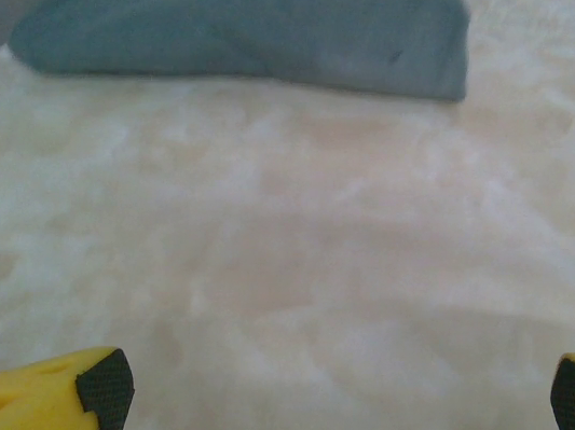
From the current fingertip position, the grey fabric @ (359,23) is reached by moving 0.4 inches right, 2.6 inches up and 7.0 inches forward.
